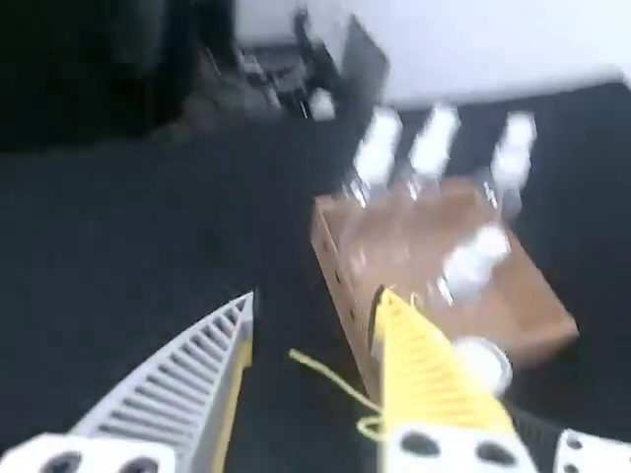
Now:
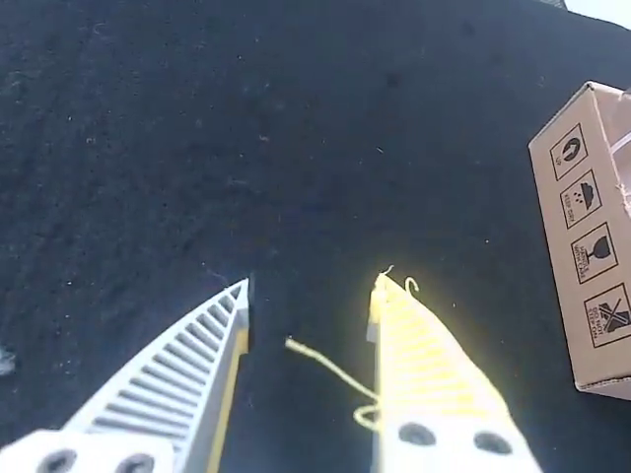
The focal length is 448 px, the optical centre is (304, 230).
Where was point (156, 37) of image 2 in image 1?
[32, 277]
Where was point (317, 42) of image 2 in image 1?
[151, 226]
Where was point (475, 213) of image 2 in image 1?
[290, 309]
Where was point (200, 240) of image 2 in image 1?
hidden
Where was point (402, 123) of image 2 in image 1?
[227, 264]
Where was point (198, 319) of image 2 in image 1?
on the gripper
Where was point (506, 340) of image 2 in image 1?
[327, 391]
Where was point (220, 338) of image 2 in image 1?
on the gripper
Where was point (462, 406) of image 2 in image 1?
on the gripper
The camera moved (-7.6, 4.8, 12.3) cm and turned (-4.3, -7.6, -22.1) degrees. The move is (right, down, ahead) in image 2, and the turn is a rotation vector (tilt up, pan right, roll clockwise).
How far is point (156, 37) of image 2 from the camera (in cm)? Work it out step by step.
In image 1: (32, 277)
Lens distortion: small
With the camera's turn undone = (32, 277) rotated by (4.3, 7.6, 22.1) degrees = (114, 154)
Shift in y = 154 - 37 = 117 px
Pixels from centre = 154 - 230 = -76 px
Depth = (focal length * move down - pixels from centre * move ahead) / shift = (448 * 4.8 - (-76) * 12.3) / 117 = (2150.4 - (-934.8)) / 117 = 3085.2 / 117 = 26.4 cm
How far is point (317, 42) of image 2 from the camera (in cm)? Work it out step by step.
In image 1: (151, 226)
Lens distortion: small
With the camera's turn undone = (151, 226) rotated by (4.3, 7.6, 22.1) degrees = (231, 149)
Shift in y = 149 - 42 = 107 px
Pixels from centre = 149 - 230 = -81 px
Depth = (focal length * move down - pixels from centre * move ahead) / shift = (448 * 4.8 - (-81) * 12.3) / 107 = (2150.4 - (-996.3)) / 107 = 3146.7 / 107 = 29.4 cm
